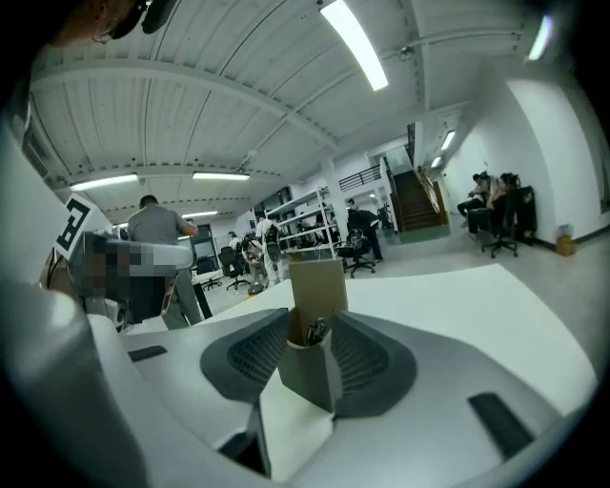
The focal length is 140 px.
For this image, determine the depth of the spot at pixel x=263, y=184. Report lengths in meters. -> 4.21 m
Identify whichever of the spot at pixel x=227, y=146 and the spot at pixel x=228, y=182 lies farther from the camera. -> The spot at pixel x=228, y=182
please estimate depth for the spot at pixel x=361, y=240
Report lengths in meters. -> 2.47 m
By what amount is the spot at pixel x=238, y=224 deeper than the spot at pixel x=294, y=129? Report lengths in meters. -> 3.21 m
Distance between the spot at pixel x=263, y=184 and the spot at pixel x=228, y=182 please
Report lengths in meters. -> 1.11 m
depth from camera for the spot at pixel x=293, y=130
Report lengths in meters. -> 2.26 m
